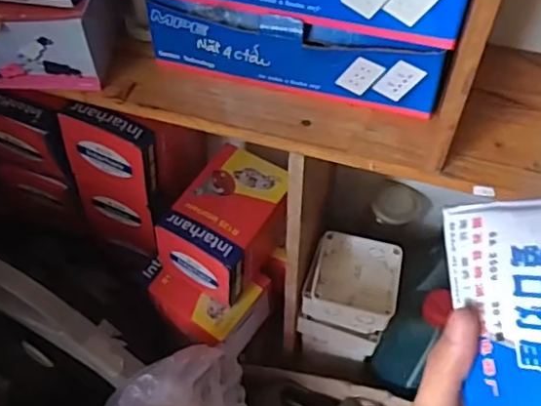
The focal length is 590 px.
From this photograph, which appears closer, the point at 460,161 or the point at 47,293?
the point at 460,161

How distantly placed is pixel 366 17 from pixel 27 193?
59.6cm

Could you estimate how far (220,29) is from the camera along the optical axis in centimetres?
55.7

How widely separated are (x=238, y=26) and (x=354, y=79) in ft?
0.39

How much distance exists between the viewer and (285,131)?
1.870ft

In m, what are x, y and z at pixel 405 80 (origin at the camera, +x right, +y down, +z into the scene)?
(0.122, -0.112, 0.542)

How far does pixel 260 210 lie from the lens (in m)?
0.77

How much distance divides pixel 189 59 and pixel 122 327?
15.41 inches

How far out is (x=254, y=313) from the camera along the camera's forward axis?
0.91 meters

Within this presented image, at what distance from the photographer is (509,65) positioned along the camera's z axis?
0.62m

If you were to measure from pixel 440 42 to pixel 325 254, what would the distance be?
16.28 inches

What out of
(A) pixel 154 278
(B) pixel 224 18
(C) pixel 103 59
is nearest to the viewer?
(B) pixel 224 18

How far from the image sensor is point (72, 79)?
1.968 ft

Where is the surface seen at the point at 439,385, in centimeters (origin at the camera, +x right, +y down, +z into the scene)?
(8.2, 8.9, 29.3)

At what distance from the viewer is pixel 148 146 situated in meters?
0.71

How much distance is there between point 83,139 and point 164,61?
0.588ft

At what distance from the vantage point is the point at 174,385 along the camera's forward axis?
744 millimetres

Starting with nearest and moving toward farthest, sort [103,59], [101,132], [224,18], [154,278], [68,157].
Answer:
[224,18] < [103,59] < [101,132] < [68,157] < [154,278]

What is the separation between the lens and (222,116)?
1.930 ft

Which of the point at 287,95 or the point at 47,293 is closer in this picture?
the point at 287,95

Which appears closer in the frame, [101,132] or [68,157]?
[101,132]

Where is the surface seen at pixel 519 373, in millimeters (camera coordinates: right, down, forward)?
(111, 76, 269)

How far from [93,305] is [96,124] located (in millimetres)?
242
